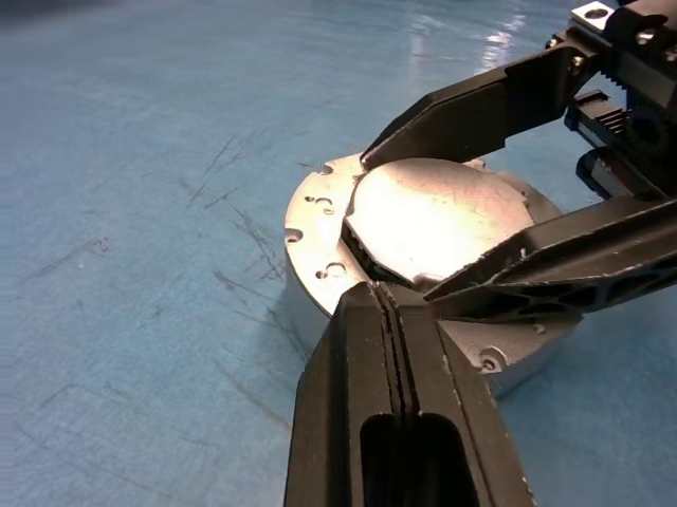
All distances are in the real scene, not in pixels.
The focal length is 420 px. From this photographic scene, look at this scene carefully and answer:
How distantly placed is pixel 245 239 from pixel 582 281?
12.8 centimetres

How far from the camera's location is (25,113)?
0.256 m

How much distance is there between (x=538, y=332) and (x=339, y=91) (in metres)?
0.243

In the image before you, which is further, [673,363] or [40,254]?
[40,254]

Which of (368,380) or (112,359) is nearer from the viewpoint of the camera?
(368,380)

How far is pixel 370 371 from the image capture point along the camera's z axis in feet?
0.219

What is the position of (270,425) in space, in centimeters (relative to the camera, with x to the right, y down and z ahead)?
(-1.9, 4.8, 11.8)

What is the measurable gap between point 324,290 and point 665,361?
12.0 cm

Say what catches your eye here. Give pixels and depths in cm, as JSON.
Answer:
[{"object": "round silver-grey metal motor housing", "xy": [317, 228], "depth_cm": 12.7}]

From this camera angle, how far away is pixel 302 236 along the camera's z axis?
12.6 centimetres

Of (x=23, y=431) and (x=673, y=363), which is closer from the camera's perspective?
(x=23, y=431)

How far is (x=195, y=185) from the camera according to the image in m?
0.207

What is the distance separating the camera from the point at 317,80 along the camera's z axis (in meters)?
0.311

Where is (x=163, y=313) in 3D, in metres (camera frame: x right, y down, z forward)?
(-0.061, 0.020, 0.147)

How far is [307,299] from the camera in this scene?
0.368ft

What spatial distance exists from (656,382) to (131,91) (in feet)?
1.068

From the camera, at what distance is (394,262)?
0.361 ft

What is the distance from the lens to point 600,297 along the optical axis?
0.094 m
